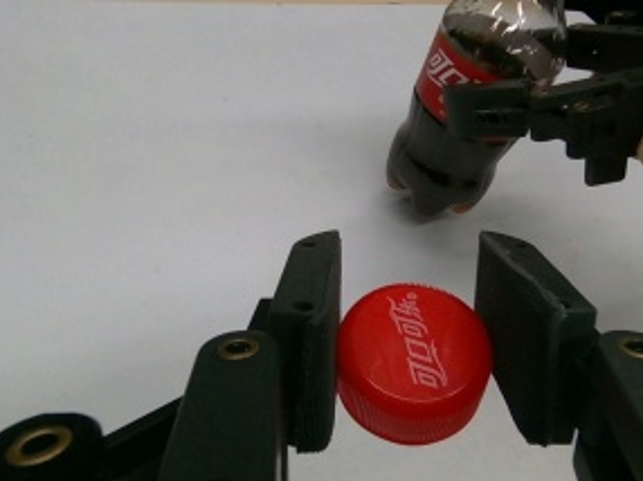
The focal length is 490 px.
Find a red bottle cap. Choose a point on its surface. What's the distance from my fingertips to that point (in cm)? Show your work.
Where the fingertips would meet: at (419, 278), depth ≈ 11.2 cm
Red bottle cap: at (414, 362), depth ≈ 8.8 cm
Forward = object depth - fingertip depth = 8.8 - 11.2 = -2.4 cm
Right of the fingertips ≈ -0.3 cm
Down from the fingertips ≈ 1.5 cm
Distance = √(forward² + right² + down²) = √((-2.4)² + (-0.3)² + 1.5²) = 2.8 cm
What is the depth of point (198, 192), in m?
0.276
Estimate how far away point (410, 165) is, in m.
0.274
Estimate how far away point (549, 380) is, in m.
0.079
